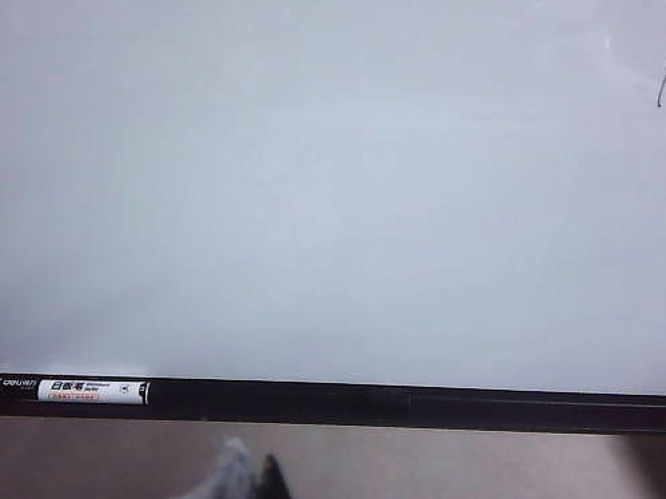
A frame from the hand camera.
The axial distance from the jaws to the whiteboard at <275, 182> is 30 cm.
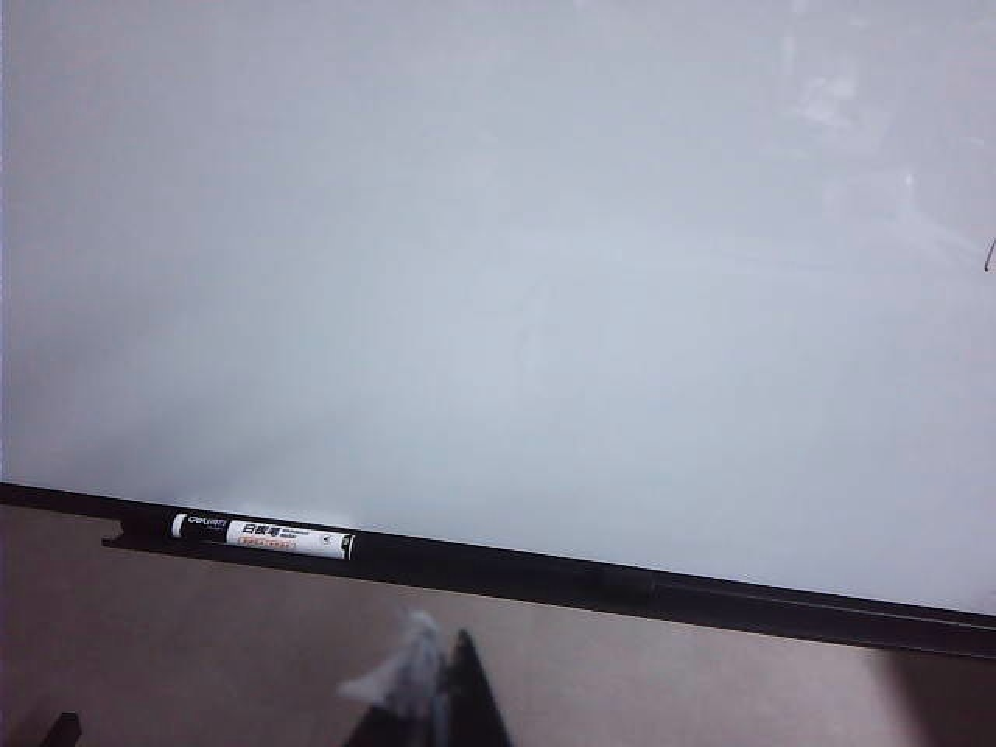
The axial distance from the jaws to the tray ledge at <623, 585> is 27 cm.
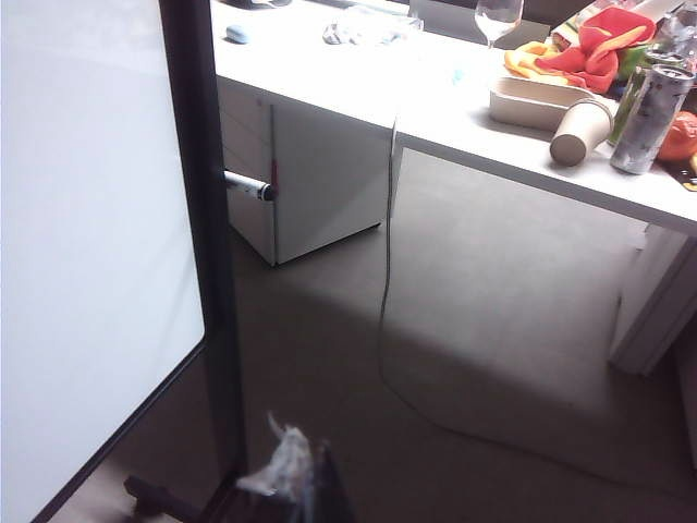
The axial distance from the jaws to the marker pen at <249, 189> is 37 cm.
